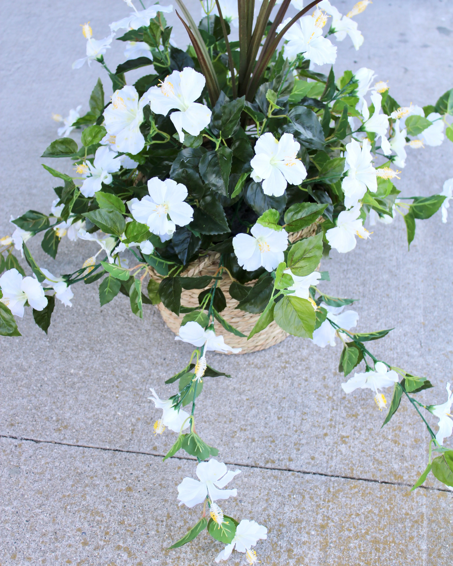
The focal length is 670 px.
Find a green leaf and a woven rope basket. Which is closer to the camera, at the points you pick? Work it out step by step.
Green leaf: pixel (217, 169), depth ~ 102.0 cm
Woven rope basket: pixel (231, 304), depth ~ 124.2 cm
Compare the depths: 102.0 < 124.2
Closer to the camera: green leaf
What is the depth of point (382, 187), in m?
1.106
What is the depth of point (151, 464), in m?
1.377
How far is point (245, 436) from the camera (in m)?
1.412
